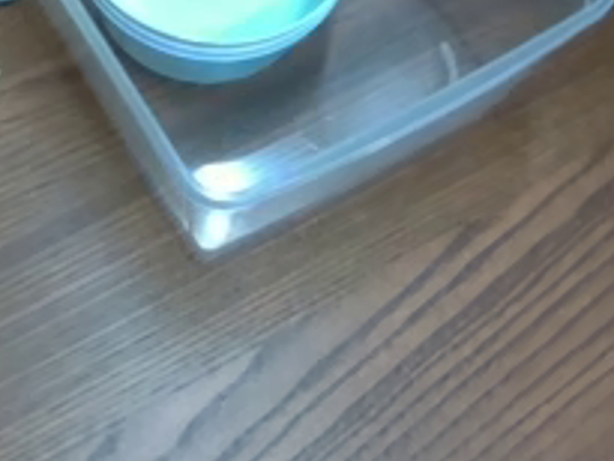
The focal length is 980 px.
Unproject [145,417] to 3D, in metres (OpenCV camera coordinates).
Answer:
(-0.067, 0.076, 0.393)

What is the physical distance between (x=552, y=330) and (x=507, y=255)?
1.40 inches

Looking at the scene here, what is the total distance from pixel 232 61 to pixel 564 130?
0.163 metres

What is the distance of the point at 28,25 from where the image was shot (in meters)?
0.440

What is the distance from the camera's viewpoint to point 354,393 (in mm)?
411

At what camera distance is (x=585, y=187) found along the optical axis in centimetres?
45.6

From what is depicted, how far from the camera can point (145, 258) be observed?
41.4cm

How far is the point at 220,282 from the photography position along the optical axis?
41.6 cm

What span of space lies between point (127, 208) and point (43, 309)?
58 millimetres

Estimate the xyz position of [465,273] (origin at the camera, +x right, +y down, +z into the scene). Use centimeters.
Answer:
(6.4, 1.8, 43.5)

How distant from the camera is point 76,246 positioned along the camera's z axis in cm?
41.1

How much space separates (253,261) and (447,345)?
87mm

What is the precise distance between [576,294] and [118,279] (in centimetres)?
19.4

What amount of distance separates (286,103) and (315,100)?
14 mm

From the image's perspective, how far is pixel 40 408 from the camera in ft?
1.270

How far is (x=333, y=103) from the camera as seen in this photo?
17.72 inches

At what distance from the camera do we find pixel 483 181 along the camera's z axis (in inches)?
17.72

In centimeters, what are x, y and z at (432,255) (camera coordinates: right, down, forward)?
(5.1, 1.0, 43.5)
